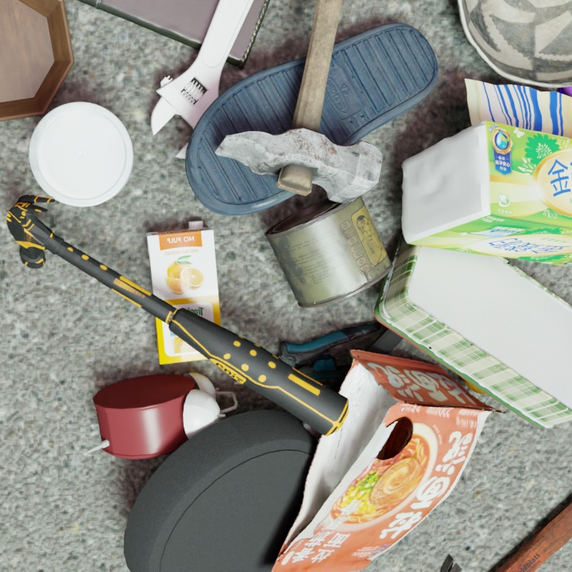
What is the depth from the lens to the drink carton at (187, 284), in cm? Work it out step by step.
Edges: (189, 221), (204, 360)
Actual size across the line of sight ≈ 12.7 cm
Apparent size = √((204 - 189)² + (360 - 221)²) = 140 px
Focal length ≈ 730 px
Distance = focal length × actual size / apparent size = 730 × 12.7 / 140 = 66.2 cm
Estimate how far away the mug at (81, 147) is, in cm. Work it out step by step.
Edges: (80, 101), (80, 207)
Actual size across the line of sight ≈ 8.8 cm
Apparent size = 207 - 101 = 106 px
Distance = focal length × actual size / apparent size = 730 × 8.8 / 106 = 60.6 cm
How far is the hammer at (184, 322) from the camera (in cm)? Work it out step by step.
Edges: (8, 211), (334, 432)
Actual size across the line of sight ≈ 32.1 cm
Apparent size = √((334 - 8)² + (432 - 211)²) = 394 px
Distance = focal length × actual size / apparent size = 730 × 32.1 / 394 = 59.5 cm
